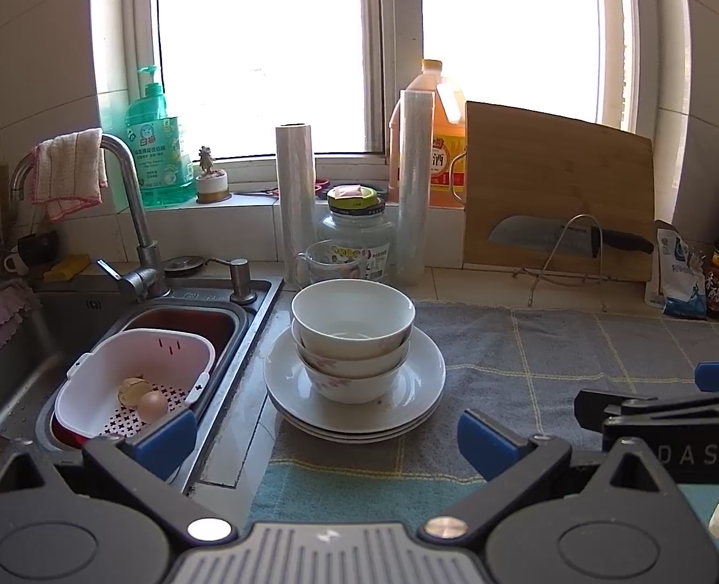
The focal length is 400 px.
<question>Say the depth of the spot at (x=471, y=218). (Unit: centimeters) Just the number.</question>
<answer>56.3</answer>
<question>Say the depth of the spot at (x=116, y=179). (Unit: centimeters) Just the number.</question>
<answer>64.1</answer>
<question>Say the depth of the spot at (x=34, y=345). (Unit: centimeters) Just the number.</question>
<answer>63.1</answer>
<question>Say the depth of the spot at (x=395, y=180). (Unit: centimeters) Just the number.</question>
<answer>63.2</answer>
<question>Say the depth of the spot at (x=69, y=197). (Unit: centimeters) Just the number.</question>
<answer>44.5</answer>
